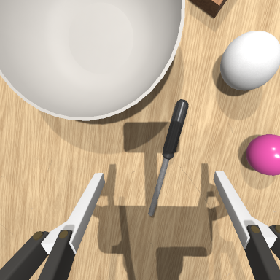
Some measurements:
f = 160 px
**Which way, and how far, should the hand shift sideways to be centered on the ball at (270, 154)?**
right 10.4cm

